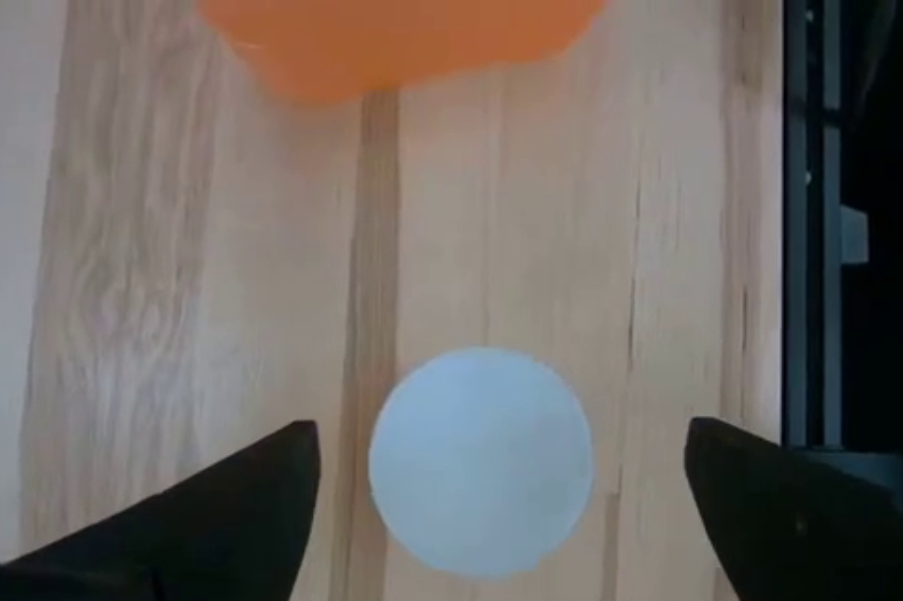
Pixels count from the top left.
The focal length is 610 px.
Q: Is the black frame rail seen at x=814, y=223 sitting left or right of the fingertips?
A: right
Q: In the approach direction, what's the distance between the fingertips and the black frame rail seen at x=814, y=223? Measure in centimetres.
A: 11.7 centimetres
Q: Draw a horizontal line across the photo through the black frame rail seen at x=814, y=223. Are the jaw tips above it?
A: no
